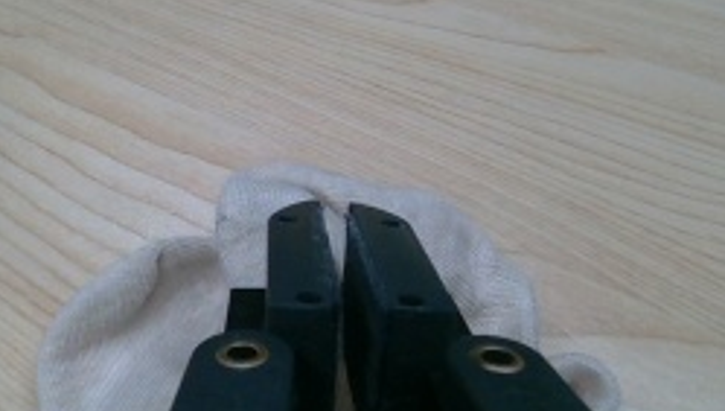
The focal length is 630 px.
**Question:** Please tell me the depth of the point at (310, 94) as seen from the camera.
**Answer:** 0.207 meters.

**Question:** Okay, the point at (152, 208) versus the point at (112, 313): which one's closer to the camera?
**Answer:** The point at (112, 313).

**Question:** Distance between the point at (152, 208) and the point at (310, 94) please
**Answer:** 0.065 meters.

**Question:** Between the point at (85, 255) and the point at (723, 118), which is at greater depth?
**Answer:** The point at (723, 118).

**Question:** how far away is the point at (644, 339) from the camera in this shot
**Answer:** 0.155 meters.

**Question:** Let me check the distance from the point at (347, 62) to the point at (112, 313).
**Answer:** 0.120 meters.

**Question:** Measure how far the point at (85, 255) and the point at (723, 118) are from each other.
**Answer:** 0.193 meters.

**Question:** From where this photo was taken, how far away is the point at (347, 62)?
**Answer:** 0.219 meters.

